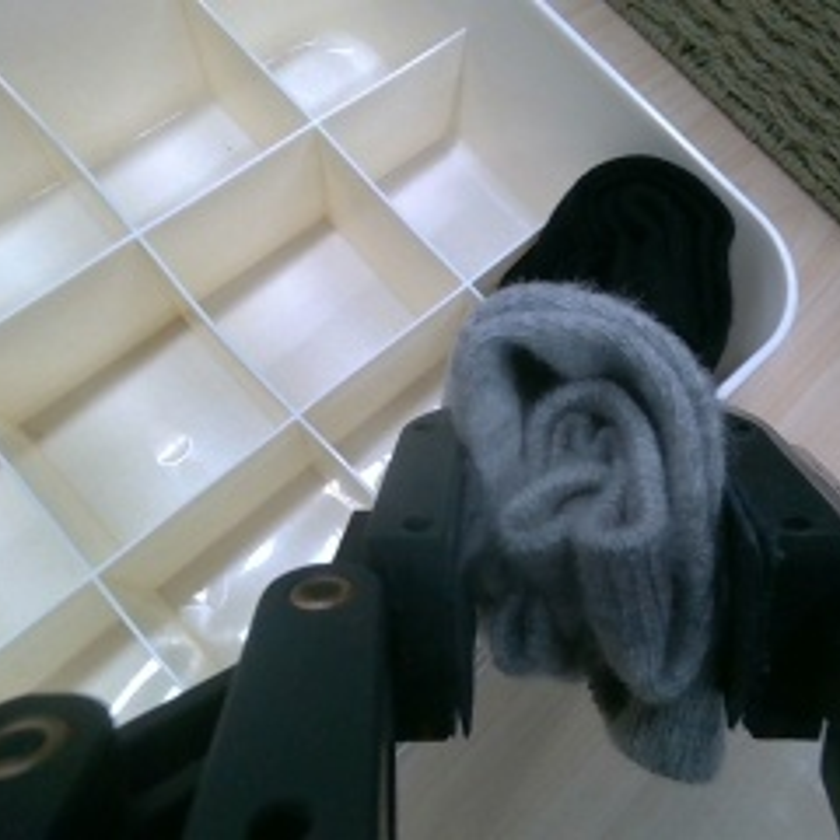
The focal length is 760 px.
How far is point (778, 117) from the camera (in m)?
0.28
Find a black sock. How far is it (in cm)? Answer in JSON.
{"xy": [631, 239], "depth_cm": 19.4}
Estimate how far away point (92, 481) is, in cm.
21.8
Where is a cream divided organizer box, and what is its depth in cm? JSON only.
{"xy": [26, 351], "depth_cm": 19.5}
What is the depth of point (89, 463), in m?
0.22
